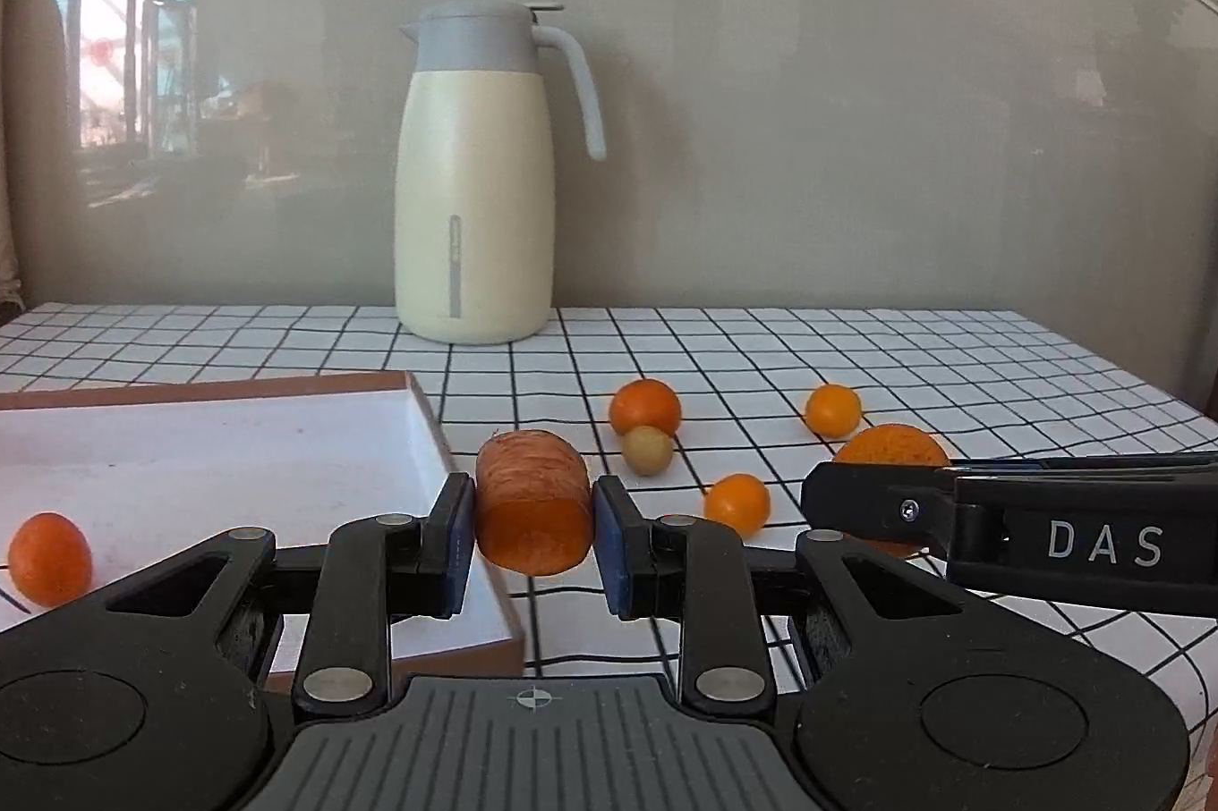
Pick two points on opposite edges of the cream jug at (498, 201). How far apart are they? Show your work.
True span: about 26.9 cm
Edge pixels: (493, 344), (506, 2)
Span in pixels = sqrt((506 - 493)^2 + (344 - 2)^2) = 342 px
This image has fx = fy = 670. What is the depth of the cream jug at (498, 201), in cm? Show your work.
Depth = focal length * true span / span in pixels = 670 * 26.9 / 342 = 52.7 cm
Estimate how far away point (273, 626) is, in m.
0.085
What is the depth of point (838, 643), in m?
0.068
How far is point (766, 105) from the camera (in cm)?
61.6
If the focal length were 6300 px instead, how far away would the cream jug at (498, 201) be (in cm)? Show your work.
Depth = focal length * true span / span in pixels = 6300 * 26.9 / 342 = 495.5 cm
